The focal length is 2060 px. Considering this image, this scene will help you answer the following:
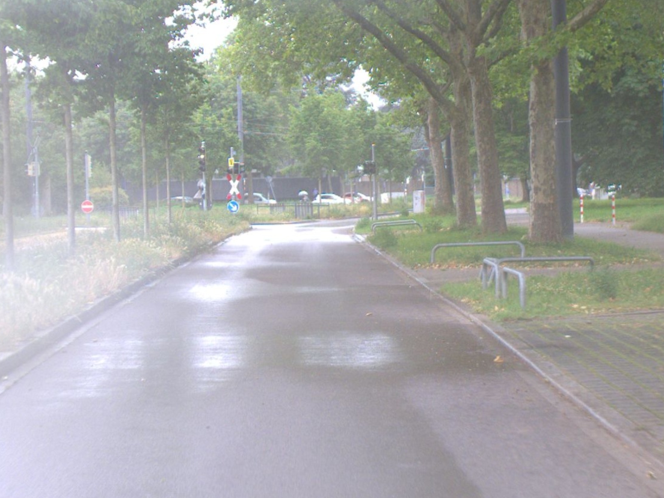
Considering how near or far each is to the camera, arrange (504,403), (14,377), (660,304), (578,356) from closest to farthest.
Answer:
(504,403) → (14,377) → (578,356) → (660,304)

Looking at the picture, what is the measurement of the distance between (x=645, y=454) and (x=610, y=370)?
425 centimetres

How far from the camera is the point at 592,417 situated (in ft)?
44.9

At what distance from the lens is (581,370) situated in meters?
16.4

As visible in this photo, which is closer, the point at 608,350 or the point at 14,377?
the point at 14,377

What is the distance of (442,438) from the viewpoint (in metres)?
12.5

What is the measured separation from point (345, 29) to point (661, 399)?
46.8 m

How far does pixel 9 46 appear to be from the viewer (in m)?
22.8

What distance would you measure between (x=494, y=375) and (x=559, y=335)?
9.74 feet

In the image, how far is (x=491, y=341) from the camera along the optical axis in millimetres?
19282

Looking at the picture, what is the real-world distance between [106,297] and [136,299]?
5.29ft

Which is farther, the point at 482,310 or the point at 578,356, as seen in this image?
the point at 482,310

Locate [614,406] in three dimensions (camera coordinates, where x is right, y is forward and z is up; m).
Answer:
(1.91, 14.04, -1.06)

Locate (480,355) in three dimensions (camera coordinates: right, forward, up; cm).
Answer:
(129, 1797, -92)

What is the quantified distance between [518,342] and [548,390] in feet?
13.4

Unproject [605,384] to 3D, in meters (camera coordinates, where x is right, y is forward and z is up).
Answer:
(2.03, 15.40, -1.00)

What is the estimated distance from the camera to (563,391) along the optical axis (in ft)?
50.8

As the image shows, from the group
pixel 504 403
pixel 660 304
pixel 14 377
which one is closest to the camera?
pixel 504 403

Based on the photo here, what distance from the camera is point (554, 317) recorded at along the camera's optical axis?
21520mm

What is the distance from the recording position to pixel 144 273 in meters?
30.2

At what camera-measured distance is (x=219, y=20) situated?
151ft

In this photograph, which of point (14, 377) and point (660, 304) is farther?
point (660, 304)

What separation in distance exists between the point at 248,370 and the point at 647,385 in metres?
3.64
